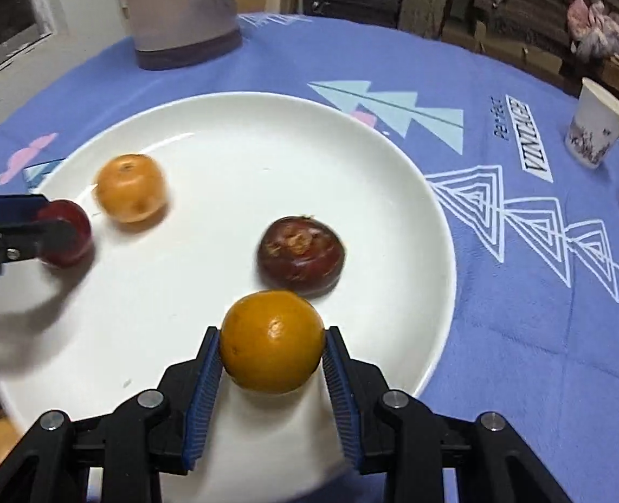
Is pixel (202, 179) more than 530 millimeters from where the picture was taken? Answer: No
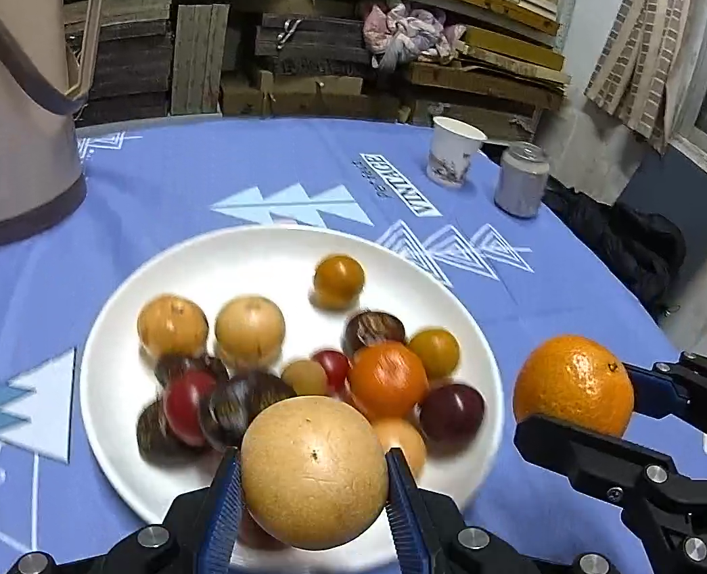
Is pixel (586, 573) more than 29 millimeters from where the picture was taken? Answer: Yes
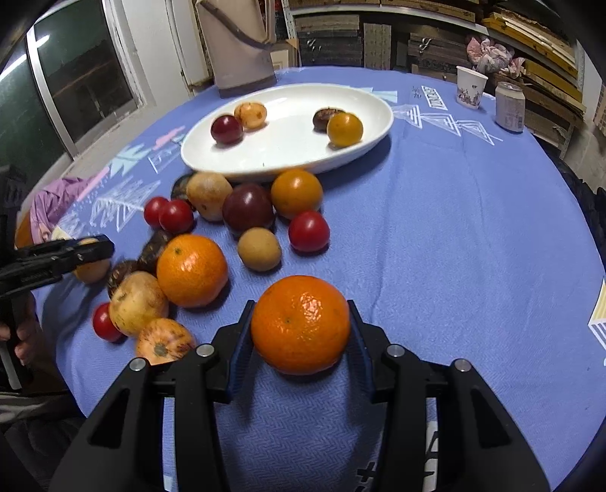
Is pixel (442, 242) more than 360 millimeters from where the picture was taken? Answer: No
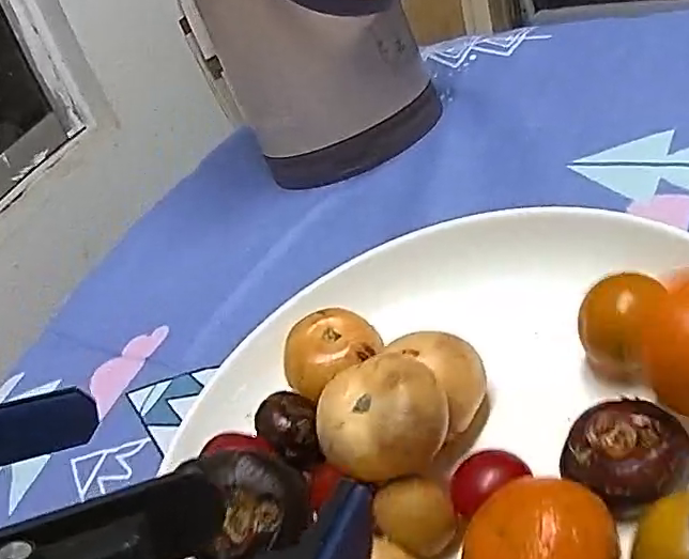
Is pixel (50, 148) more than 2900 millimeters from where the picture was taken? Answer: No
